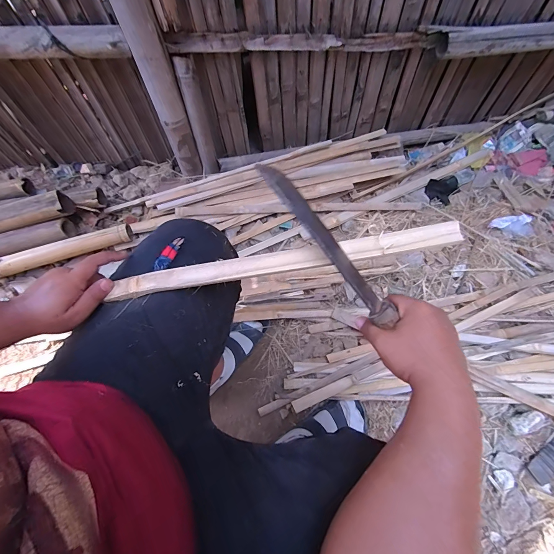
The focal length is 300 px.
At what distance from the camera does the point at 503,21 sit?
2.703 feet

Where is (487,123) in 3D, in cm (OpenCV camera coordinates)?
(78.1, -57.0, 110.5)

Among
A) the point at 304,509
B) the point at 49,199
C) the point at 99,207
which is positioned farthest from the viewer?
the point at 99,207

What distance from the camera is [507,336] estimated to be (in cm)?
74.1

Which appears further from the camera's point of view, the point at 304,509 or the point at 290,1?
the point at 290,1

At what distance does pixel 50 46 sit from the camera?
638 mm

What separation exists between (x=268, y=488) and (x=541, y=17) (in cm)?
132.9

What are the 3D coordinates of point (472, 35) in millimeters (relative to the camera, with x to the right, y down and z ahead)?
(513, -634, 781)

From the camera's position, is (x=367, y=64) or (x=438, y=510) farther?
(x=367, y=64)

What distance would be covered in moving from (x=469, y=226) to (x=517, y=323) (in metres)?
0.319

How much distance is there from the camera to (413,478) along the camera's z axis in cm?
23.5

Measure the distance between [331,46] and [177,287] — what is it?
751 millimetres

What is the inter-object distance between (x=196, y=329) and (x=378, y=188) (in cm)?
79.6

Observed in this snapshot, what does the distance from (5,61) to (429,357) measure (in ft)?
3.440

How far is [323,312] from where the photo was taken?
78.0 cm

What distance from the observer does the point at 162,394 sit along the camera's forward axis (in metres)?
0.398

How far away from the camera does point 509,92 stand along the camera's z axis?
1.049 meters

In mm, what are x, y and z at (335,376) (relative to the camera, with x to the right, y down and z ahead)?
(141, 241, 718)

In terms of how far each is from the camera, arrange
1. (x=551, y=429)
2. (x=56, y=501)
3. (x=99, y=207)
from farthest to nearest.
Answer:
(x=99, y=207)
(x=551, y=429)
(x=56, y=501)

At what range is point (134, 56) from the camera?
0.669 metres

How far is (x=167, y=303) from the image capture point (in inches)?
15.71

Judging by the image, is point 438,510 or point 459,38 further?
point 459,38

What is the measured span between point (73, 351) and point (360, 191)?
86.0 cm
